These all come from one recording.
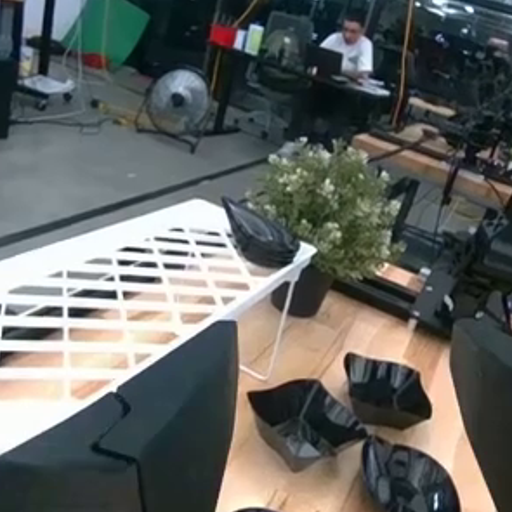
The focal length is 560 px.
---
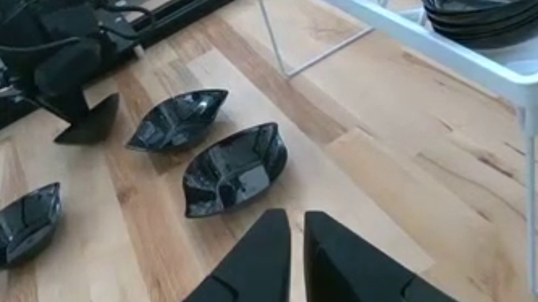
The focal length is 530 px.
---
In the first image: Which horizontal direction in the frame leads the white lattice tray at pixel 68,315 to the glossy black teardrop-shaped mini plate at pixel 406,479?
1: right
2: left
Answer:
1: right
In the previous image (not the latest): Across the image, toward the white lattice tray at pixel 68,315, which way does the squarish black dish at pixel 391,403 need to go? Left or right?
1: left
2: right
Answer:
1: left
